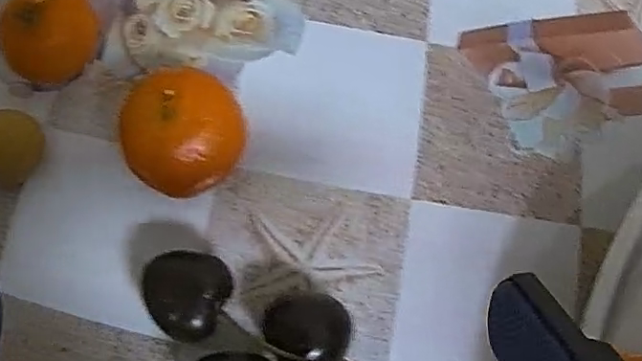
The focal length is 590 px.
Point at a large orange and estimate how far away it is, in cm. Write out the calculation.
Pixel: (179, 120)
Opposite edges: (152, 73), (209, 187)
Size in pixels = √((209 - 152)² + (187 - 73)²) = 127 px
Actual size ≈ 3.9 cm
Distance from the camera = focal length × actual size / size in pixels = 590 × 3.9 / 127 = 18.1 cm
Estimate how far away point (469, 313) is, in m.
0.17
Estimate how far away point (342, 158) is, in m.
0.20
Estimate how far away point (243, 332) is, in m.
0.18
